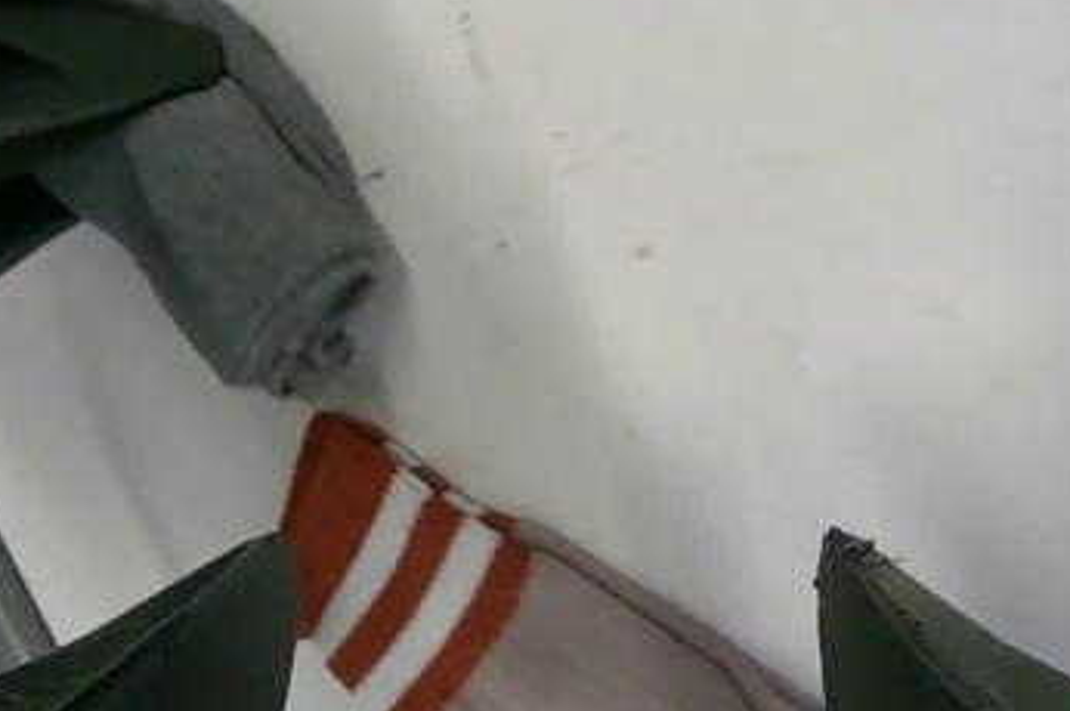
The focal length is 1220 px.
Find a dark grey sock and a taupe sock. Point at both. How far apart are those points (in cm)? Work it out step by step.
Dark grey sock: pixel (230, 190), depth ≈ 23.3 cm
Taupe sock: pixel (552, 684), depth ≈ 28.4 cm
Offset across the image ≈ 12.2 cm
Depth offset = 28.4 − 23.3 = 5.1 cm
Distance = √(offset across the image² + depth offset²) = √(12.2² + 5.1²) = 13.2 cm
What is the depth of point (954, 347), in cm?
22.0
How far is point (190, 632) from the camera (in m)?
0.11
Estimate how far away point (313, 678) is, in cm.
32.8
